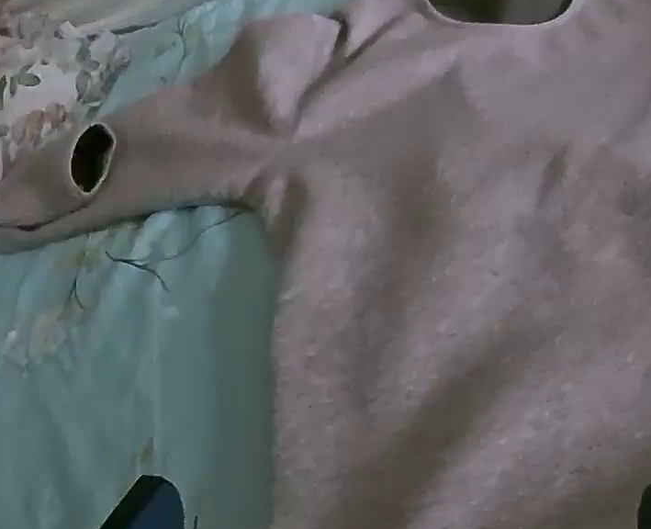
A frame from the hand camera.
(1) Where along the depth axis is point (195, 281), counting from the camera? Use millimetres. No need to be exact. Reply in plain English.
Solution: 358mm, roughly.
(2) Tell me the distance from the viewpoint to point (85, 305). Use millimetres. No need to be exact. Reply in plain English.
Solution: The camera is 378mm from point (85, 305).
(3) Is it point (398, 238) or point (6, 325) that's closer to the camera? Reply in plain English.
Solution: Point (398, 238), I think.
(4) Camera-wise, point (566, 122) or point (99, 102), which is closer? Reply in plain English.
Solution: Closer: point (566, 122)
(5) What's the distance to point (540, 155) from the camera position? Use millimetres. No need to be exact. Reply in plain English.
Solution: Approximately 343mm.
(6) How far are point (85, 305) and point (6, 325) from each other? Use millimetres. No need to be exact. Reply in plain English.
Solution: 85mm
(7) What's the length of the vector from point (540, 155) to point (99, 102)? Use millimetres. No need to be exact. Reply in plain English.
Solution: Approximately 466mm.
